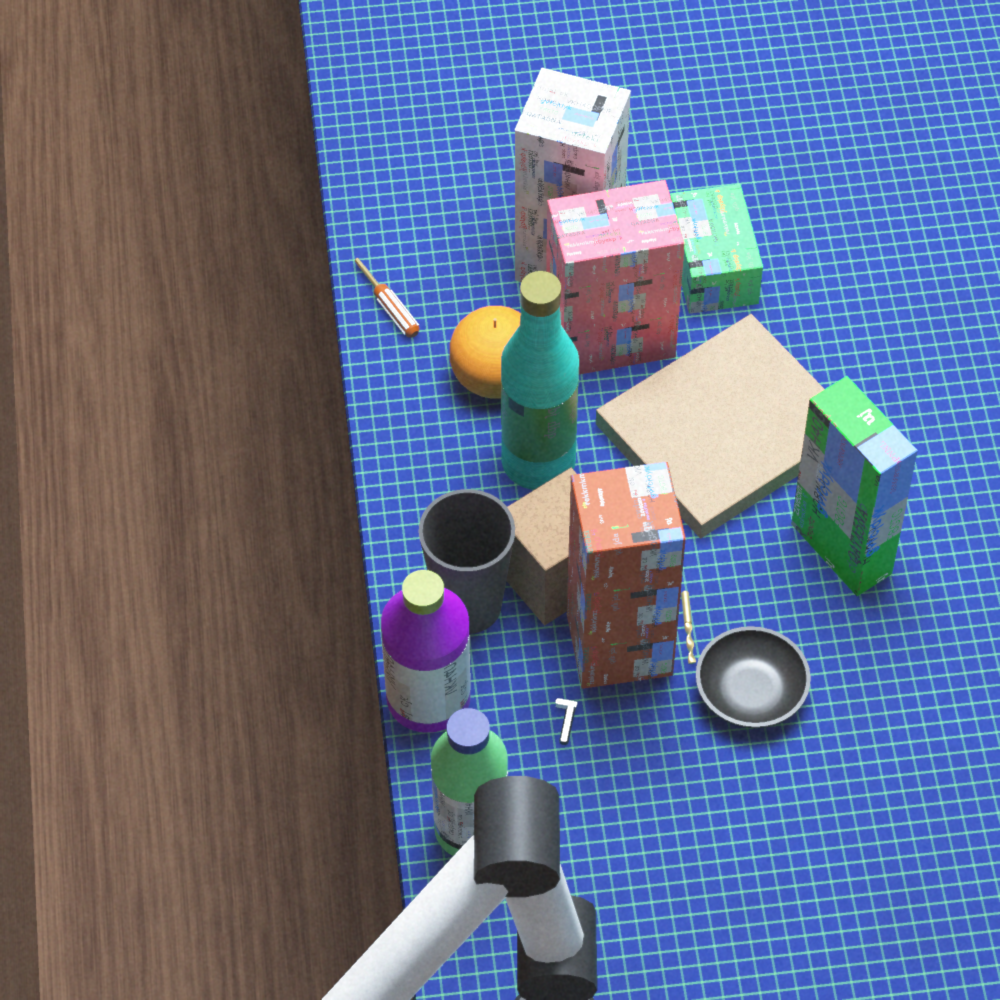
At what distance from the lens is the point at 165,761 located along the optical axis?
3.092 meters

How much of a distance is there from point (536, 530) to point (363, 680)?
36.06 inches

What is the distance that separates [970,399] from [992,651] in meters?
0.237

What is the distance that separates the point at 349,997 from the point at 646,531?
1.416 feet

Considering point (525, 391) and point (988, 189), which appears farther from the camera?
point (988, 189)

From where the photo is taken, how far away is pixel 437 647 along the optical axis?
2.164 meters

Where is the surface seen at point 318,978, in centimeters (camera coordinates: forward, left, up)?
(296.0, 18.1, -47.7)

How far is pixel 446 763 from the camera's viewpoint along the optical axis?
2.106 m

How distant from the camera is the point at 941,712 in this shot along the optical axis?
2268mm

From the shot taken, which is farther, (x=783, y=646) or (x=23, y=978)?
(x=23, y=978)

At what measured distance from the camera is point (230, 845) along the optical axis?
3040 millimetres

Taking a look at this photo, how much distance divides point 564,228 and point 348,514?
982 mm

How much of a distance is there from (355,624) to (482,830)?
4.460ft

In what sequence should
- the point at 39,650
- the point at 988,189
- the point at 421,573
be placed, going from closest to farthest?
1. the point at 421,573
2. the point at 988,189
3. the point at 39,650

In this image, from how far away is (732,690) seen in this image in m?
2.275

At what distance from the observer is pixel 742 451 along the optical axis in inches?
93.37

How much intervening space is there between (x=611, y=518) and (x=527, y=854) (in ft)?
1.254

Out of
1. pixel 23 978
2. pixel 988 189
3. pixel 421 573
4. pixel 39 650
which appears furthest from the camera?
pixel 39 650

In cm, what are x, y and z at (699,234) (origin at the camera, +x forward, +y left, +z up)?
(245.2, -16.5, 21.9)

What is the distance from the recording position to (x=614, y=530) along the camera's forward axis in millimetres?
2122

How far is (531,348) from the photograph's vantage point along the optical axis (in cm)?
224.0

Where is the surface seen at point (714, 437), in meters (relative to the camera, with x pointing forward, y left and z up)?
(2.379, -0.172, 0.050)

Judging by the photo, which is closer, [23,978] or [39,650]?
[23,978]
